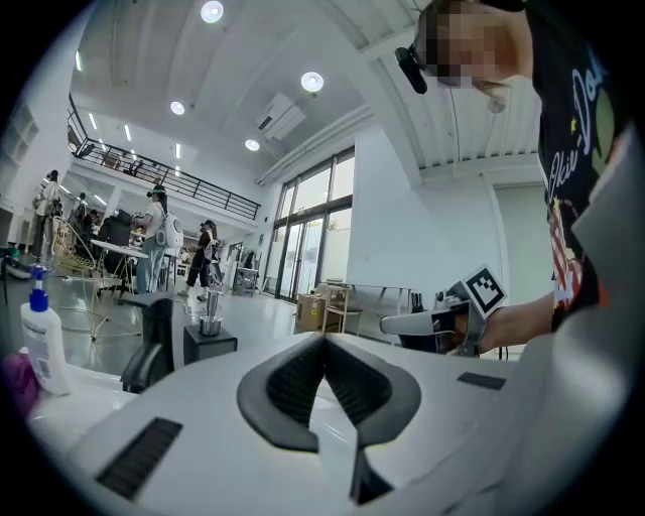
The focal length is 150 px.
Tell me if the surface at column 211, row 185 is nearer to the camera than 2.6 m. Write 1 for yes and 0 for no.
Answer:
0
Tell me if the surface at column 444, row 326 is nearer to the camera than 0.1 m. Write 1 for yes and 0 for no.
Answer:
0
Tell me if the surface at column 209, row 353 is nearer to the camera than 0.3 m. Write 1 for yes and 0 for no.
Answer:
1
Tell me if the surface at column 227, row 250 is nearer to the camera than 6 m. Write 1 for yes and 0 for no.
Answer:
0
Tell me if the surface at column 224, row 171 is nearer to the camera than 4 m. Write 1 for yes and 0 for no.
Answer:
0
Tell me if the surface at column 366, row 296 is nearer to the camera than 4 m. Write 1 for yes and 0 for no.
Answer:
1
